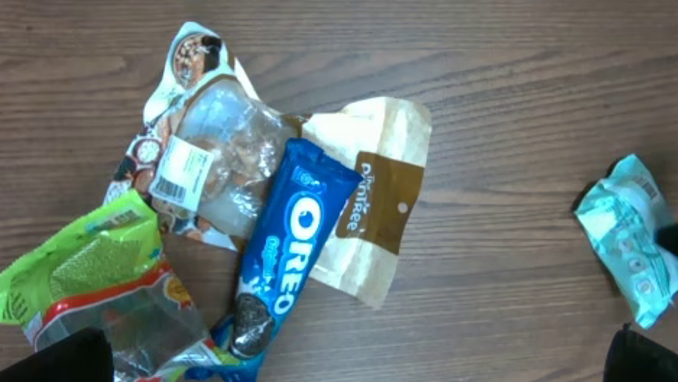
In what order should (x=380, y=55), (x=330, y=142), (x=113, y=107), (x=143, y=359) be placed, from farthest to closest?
1. (x=380, y=55)
2. (x=113, y=107)
3. (x=330, y=142)
4. (x=143, y=359)

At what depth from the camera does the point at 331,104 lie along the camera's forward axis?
39.2 centimetres

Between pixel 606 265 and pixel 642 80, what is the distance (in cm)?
17.9

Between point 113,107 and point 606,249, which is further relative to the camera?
point 606,249

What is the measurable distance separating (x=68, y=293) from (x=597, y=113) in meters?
0.448

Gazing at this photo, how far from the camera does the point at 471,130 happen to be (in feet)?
1.334

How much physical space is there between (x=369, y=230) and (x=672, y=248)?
0.256 metres

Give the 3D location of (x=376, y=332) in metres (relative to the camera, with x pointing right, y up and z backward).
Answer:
(0.031, -0.117, -0.388)

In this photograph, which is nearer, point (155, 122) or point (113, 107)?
point (155, 122)

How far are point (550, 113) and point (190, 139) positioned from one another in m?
0.308

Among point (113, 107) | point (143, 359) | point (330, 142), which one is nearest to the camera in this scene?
point (143, 359)

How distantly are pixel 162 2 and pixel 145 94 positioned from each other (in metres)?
0.077

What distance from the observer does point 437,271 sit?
0.397m

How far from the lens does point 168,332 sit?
1.026 feet

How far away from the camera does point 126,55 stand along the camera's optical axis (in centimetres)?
37.3

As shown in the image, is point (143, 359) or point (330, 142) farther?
point (330, 142)

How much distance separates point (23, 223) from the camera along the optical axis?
0.358 m

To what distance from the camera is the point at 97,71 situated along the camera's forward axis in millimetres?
370

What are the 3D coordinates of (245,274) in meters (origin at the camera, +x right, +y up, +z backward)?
(-0.066, -0.058, -0.332)

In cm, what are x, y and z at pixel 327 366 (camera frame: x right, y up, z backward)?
(-0.9, -14.3, -38.2)

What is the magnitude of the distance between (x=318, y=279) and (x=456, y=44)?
235 millimetres

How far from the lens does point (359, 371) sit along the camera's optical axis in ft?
1.262

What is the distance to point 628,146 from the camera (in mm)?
425
